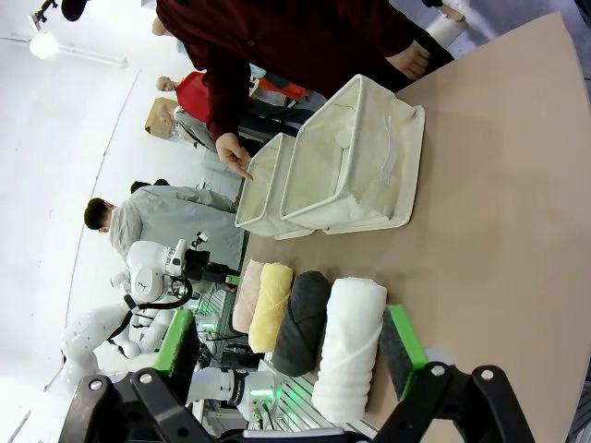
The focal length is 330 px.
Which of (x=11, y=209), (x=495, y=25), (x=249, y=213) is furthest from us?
(x=11, y=209)

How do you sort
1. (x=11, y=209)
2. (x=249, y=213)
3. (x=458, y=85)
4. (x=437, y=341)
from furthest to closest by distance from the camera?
1. (x=11, y=209)
2. (x=249, y=213)
3. (x=458, y=85)
4. (x=437, y=341)

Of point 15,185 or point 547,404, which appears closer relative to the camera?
point 547,404

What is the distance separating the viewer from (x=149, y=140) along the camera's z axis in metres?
4.554

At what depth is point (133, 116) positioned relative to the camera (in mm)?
4428

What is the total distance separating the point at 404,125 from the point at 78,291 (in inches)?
203.52

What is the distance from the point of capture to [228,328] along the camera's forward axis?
209.0 cm

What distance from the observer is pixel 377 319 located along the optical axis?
18.57 inches

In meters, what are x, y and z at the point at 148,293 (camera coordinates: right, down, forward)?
(-0.407, 0.181, 0.851)

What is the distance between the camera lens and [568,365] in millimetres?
222

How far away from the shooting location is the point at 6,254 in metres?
3.662

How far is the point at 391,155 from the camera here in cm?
49.8

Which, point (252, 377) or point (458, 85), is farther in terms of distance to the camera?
point (252, 377)

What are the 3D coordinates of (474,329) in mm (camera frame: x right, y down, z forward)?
(209, 119, 344)

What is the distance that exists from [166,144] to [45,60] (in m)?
2.578

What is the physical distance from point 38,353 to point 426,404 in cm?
582.5

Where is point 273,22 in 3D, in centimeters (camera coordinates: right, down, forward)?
(-4.9, -44.7, 63.5)

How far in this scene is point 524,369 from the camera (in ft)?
0.877

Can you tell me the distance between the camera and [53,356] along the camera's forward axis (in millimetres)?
3951

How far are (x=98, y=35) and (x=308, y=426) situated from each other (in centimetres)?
503.5

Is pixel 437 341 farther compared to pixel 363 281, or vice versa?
pixel 363 281

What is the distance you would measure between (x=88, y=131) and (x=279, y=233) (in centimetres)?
461.4

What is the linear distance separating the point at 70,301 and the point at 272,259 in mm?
4696
